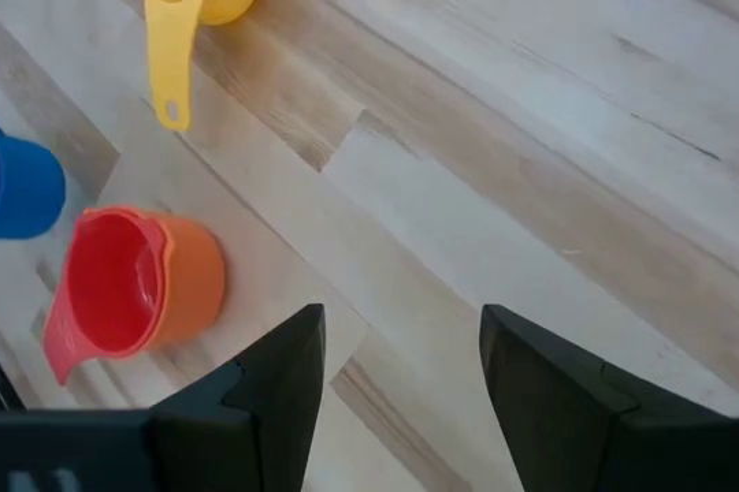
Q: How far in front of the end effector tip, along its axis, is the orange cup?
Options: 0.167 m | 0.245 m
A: 0.167 m
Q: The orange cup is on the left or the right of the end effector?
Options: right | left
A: left
